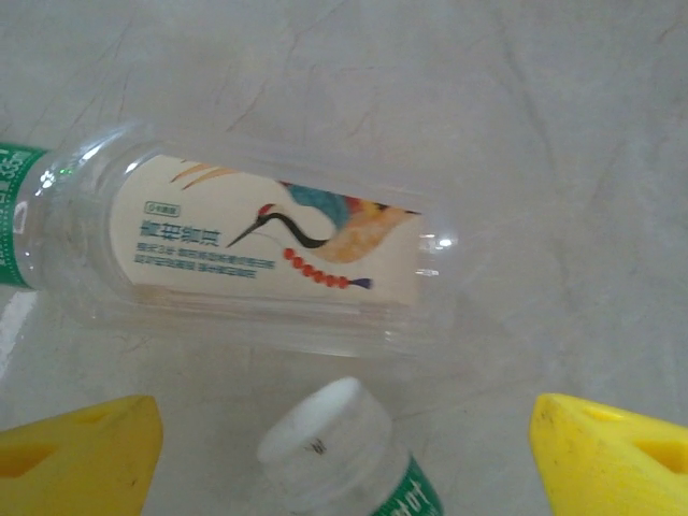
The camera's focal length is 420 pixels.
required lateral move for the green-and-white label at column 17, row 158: left
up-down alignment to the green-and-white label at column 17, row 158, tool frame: 49 millimeters up
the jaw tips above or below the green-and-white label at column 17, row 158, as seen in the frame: below
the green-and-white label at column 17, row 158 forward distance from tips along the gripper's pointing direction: 38 millimeters
